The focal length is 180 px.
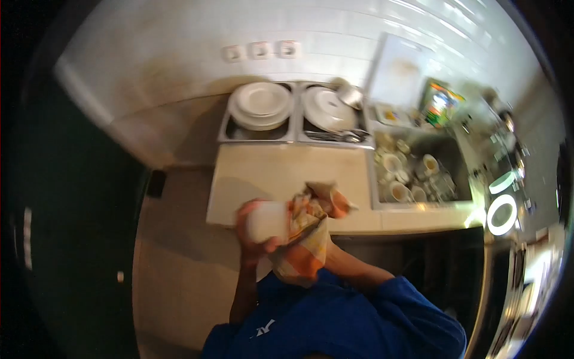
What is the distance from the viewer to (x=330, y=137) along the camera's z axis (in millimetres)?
589

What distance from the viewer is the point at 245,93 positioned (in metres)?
0.600

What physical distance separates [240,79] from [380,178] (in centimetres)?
72.0

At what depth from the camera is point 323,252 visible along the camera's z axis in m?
0.308

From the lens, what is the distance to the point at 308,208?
1.089 ft

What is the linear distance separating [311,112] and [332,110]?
0.252ft

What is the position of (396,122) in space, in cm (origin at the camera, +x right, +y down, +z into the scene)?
(43.9, -25.4, 63.4)

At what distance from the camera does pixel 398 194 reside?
614 millimetres

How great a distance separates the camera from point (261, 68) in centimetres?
62.7

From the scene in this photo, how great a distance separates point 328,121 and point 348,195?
26.4cm

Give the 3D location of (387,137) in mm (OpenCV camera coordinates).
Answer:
(494, -238, 816)

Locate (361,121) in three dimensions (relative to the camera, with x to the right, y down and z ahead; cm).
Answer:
(28.7, -25.4, 66.9)

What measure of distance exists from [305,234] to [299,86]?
1.998 ft

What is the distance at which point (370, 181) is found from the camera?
564mm

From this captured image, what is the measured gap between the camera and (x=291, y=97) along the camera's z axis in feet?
2.107

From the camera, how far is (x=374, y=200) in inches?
21.94
